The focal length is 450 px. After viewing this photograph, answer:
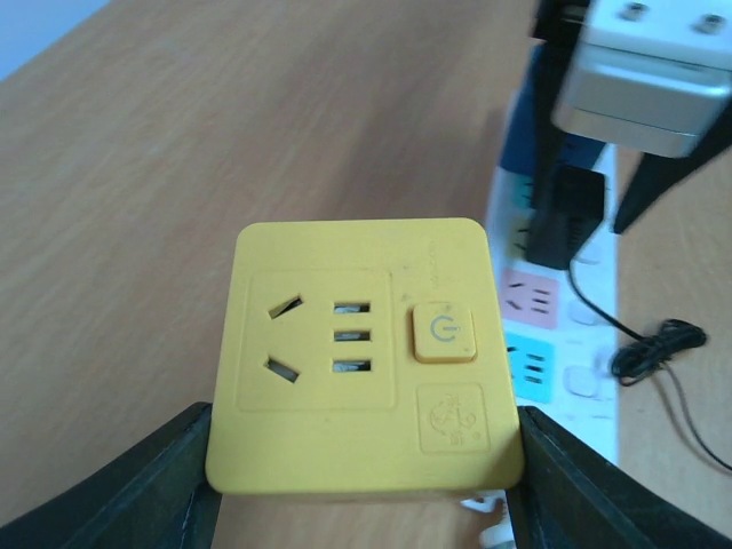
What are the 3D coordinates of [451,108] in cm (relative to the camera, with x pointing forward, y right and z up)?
(39.4, 7.9, 14.4)

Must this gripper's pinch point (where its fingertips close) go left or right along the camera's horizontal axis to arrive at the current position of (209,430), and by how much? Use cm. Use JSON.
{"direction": "left", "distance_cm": 3.1}

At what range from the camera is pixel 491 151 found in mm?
364

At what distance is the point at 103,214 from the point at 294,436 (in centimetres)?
31.8

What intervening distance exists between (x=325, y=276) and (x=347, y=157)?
280 millimetres

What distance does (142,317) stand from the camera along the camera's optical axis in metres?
0.286

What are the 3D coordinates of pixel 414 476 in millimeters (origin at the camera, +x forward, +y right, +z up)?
(81, 9, -37)

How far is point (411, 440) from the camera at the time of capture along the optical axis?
8.3 cm

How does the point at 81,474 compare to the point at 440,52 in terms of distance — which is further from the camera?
the point at 440,52

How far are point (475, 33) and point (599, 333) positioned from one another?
35.4cm

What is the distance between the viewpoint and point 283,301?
97mm

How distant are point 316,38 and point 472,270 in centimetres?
43.9

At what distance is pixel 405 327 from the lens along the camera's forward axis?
3.67 inches

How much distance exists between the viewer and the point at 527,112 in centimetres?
27.0

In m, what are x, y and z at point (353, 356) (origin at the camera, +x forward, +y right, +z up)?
(0.091, -0.002, -0.017)

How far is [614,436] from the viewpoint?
0.696 feet

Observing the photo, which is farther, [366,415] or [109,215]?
[109,215]

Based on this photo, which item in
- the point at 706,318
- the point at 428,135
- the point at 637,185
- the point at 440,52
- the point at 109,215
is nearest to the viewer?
the point at 637,185

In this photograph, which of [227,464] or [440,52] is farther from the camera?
[440,52]

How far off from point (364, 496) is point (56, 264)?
0.314m

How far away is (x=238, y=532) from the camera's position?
0.720 feet

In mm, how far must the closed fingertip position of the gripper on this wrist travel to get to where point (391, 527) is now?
156

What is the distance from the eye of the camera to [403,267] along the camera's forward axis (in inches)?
3.93

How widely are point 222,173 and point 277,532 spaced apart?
0.843ft

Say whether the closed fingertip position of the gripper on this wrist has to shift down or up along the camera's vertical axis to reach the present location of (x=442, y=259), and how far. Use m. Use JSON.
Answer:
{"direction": "up", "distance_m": 0.037}

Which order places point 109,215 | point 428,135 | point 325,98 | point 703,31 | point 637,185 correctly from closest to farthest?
point 703,31
point 637,185
point 109,215
point 428,135
point 325,98

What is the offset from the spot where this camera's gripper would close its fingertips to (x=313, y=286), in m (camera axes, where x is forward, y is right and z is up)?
(0.003, -0.011, 0.030)
